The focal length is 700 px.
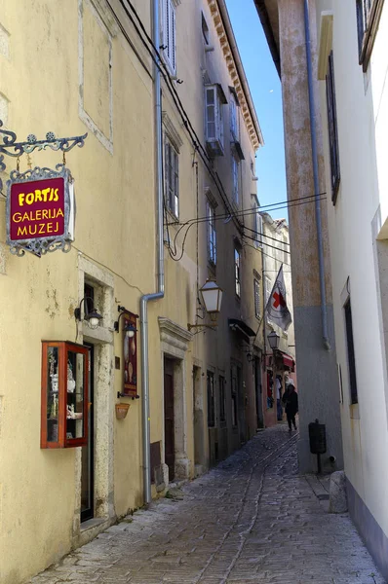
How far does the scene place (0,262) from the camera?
18.0 feet

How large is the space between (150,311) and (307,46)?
25.9ft

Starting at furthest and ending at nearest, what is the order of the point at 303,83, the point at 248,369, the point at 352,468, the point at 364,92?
the point at 248,369
the point at 303,83
the point at 352,468
the point at 364,92

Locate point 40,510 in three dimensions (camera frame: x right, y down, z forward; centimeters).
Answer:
(-133, 189, 604)

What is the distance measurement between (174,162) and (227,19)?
8.57 m

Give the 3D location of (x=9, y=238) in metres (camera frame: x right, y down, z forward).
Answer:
(-1.44, -0.42, 5.46)

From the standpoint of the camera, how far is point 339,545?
6934 mm

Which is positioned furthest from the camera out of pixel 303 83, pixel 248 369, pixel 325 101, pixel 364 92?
pixel 248 369

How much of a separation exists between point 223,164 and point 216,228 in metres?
2.52

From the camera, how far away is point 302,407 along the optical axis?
13906 millimetres

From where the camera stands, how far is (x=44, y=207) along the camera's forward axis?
213 inches

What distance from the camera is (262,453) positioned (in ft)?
61.0

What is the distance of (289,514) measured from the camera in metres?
9.16

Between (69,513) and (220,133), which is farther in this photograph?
(220,133)

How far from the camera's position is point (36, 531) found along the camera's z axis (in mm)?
5918

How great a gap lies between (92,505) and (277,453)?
11.1 meters

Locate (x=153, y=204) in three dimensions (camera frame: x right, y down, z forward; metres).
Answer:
(-0.64, -1.37, 11.02)

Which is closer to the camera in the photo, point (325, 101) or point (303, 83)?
point (325, 101)

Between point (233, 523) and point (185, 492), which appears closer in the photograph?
point (233, 523)

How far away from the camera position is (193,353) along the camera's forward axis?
13844 mm

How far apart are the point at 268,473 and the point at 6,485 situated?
9520 mm

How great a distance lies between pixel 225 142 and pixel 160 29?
26.3 ft

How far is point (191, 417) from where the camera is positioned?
527 inches
